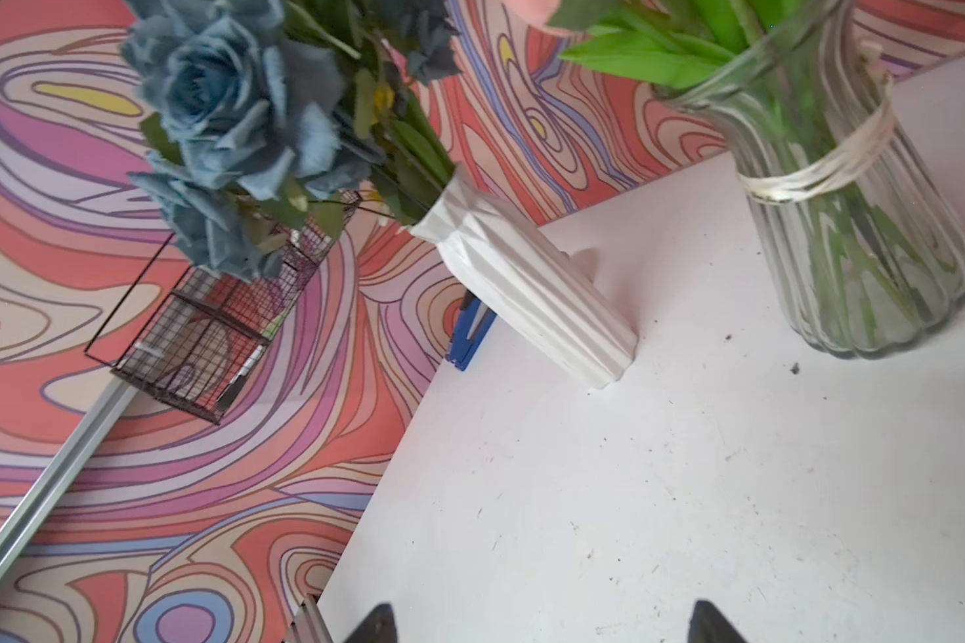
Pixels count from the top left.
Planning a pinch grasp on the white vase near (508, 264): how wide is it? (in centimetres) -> In reality, the white vase near (508, 264) is 7.9cm wide.
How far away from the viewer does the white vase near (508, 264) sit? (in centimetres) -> The estimated depth of the white vase near (508, 264) from the camera is 37.9cm.
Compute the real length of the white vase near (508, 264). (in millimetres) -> The maximum extent of the white vase near (508, 264) is roughly 237mm.
